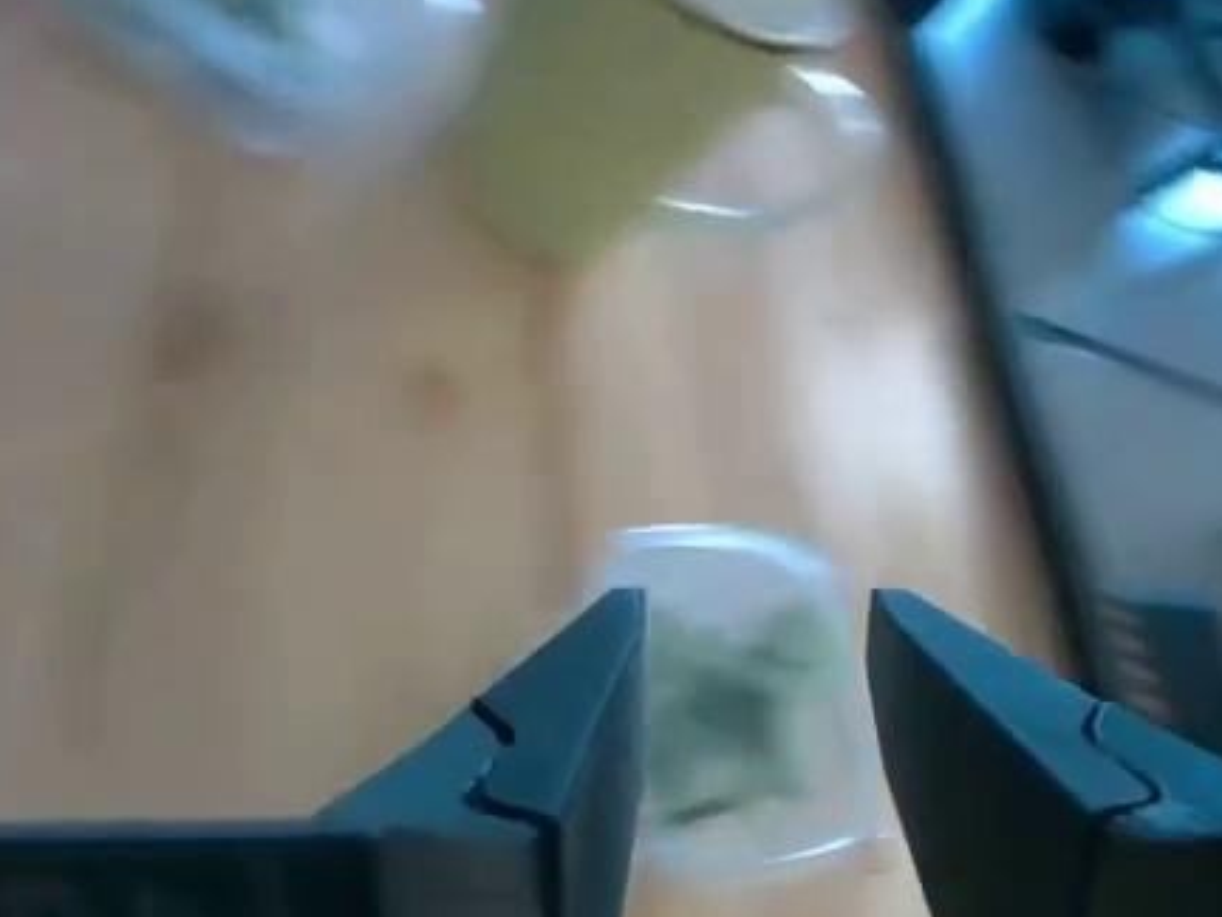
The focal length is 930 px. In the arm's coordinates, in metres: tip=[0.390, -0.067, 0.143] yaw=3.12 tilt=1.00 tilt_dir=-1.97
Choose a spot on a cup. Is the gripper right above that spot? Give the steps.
Cup: at (635, 60)
Spot straight below the gripper: (415, 840)
Error right in the image: about 0.003 m
Error up in the image: about 0.185 m
Image right, in the arm's axes = (cos(yaw), sin(yaw)) = (cos(3.12), sin(3.12)) = (-1.000, 0.022)
Image up, in the arm's axes = (-sin(yaw), cos(yaw)) = (-0.022, -1.000)
Move = error right * image right + error up * image up = 0.003 * (-1.000, 0.022) + 0.185 * (-0.022, -1.000) = (-0.007, -0.185) m
Target = tip + move = (0.390, -0.067) + (-0.007, -0.185) = (0.383, -0.252) m
Distance to move = sqrt((-0.007)^2 + (-0.185)^2) = 0.185 m
Lined up (within 0.02 m)? 0.185 >= 0.02, so no
